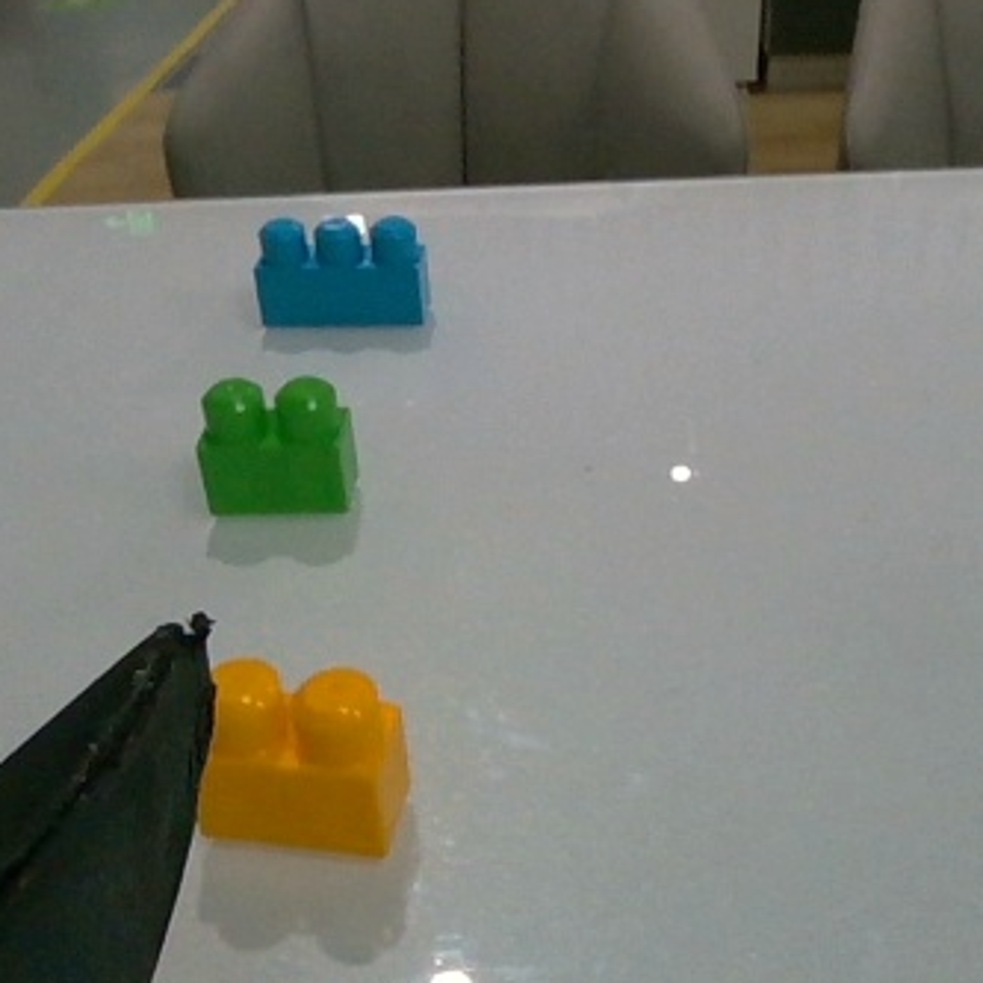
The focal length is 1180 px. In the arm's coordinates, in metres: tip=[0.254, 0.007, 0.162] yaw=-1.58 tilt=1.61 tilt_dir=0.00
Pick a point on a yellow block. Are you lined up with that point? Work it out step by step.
Yellow block: pixel (305, 760)
Spot straight below the gripper: below the image
Offset right in the image ≈ -0.080 m
Offset up in the image ≈ 0.184 m
Image right, in the arm's axes = (cos(yaw), sin(yaw)) = (cos(-1.58), sin(-1.58)) = (-0.009, -1.000)
Image up, in the arm's axes = (-sin(yaw), cos(yaw)) = (1.000, -0.009)
Move = offset right × image right + offset up × image up = -0.080 × (-0.009, -1.000) + 0.184 × (1.000, -0.009) = (0.185, 0.078) m
New position = tip + move = (0.254, 0.007) + (0.185, 0.078) = (0.439, 0.085) m
Length of the move = √(0.185² + 0.078²) = 0.201 m
Lined up (within 0.02 m)? 0.201 ≥ 0.02, so no
